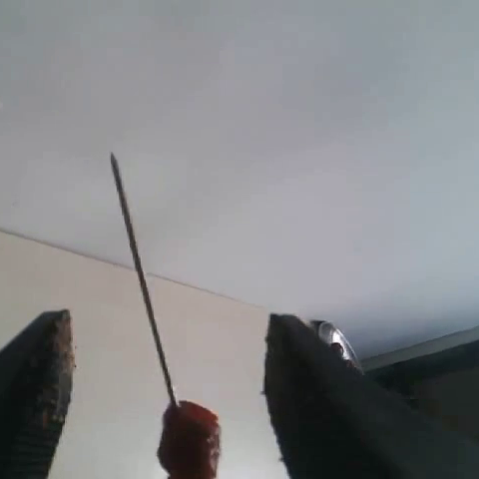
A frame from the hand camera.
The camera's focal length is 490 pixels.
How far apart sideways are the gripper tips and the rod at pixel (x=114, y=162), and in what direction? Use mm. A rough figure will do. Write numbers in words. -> Left: forty-two millimetres
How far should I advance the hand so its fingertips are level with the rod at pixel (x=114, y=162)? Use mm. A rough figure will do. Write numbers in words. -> Two hundred fifty-three millimetres
